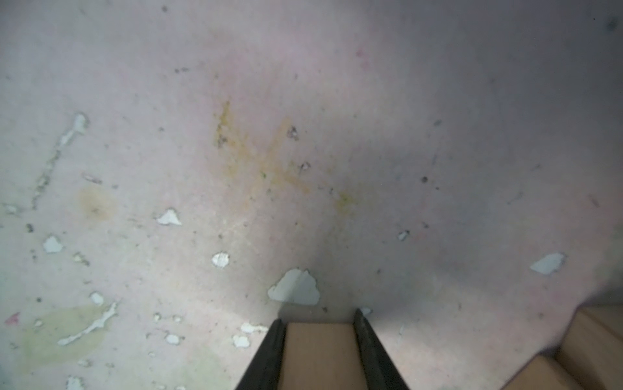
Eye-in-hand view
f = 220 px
gap between jaw tips and the small light-wood cube @ [320, 357]? (in centimeters) Just the number.
2
